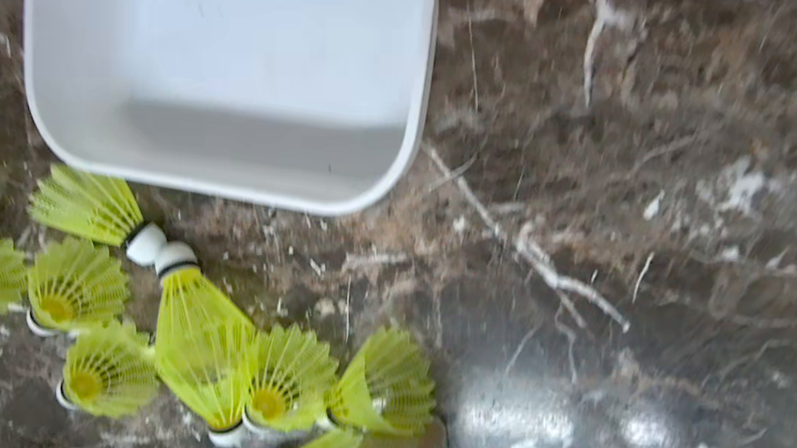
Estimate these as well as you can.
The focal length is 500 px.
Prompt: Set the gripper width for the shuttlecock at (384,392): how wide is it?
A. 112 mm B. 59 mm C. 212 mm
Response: B

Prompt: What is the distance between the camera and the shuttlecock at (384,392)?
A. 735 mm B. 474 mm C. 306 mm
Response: C

